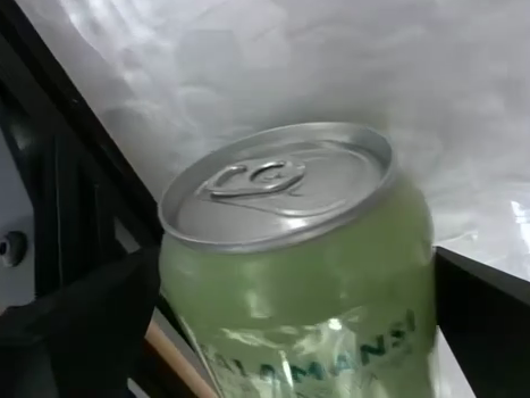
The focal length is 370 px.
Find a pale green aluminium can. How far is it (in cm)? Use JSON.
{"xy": [297, 262], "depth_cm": 7.5}
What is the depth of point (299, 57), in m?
0.10
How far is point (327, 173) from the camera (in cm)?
9.1
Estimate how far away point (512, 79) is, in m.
0.10
